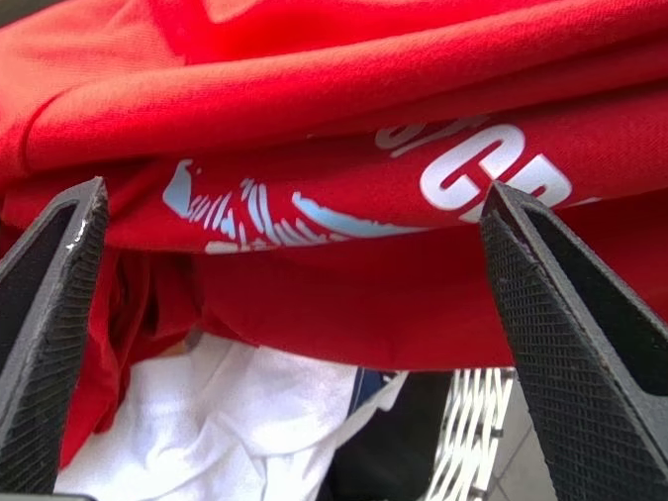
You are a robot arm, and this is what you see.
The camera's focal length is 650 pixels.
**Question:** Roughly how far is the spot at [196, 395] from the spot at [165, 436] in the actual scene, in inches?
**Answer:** 1.0 inches

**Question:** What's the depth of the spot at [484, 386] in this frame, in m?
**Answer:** About 0.487 meters from the camera.

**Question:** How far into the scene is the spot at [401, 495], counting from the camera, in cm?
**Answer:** 43.9 centimeters, roughly.

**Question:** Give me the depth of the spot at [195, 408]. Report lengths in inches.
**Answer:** The camera is 12.2 inches from the spot at [195, 408].

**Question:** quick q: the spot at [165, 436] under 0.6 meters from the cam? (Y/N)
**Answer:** Y

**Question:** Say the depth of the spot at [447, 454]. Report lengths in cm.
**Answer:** Roughly 46.2 centimeters from the viewpoint.

